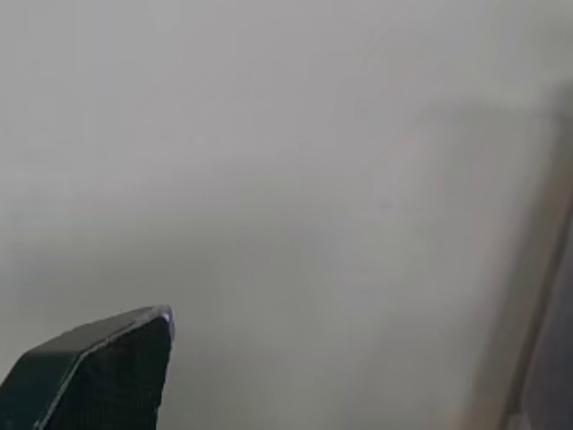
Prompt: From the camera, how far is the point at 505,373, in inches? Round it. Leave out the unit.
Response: 6

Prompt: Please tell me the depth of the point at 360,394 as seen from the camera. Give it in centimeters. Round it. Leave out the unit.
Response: 15

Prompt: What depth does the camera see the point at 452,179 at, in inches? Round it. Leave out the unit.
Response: 7

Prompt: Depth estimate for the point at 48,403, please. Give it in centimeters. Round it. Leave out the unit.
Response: 7

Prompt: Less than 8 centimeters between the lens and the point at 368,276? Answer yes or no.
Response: no

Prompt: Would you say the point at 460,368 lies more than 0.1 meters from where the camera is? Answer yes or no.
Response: yes

